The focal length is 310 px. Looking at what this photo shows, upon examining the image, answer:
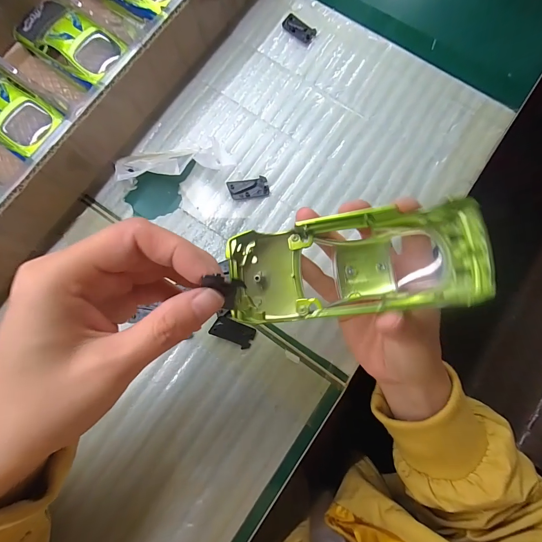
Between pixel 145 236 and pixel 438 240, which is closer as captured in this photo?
pixel 145 236

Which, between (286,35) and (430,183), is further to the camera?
(286,35)

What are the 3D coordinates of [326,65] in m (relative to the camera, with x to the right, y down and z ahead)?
(0.051, -0.187, 0.279)

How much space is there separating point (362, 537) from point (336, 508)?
0.041m

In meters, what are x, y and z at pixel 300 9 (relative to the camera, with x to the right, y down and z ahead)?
(0.029, -0.247, 0.290)

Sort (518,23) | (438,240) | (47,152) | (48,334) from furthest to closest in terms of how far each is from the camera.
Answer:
(518,23) → (47,152) → (438,240) → (48,334)

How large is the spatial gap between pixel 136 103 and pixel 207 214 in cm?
11.2

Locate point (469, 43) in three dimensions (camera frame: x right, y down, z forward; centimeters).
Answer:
(19.2, -22.0, 29.1)

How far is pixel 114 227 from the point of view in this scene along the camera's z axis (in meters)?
0.121

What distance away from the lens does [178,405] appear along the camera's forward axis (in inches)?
9.49

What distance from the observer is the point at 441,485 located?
239 mm

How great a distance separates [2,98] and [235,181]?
18.6 centimetres

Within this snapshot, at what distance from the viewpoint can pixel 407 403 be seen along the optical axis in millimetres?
230

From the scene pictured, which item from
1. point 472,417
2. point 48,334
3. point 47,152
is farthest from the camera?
point 472,417

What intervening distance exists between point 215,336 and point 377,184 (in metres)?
0.186

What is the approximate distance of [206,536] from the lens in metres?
0.226

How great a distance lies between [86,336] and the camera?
12.1cm

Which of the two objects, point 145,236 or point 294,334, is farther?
point 294,334

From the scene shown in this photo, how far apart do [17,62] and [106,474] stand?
1.202 feet

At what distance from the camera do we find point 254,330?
24.8 centimetres

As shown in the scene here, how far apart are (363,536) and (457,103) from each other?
0.376m

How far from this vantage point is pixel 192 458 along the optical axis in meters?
0.232

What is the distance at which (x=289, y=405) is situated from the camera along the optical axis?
24.0 centimetres
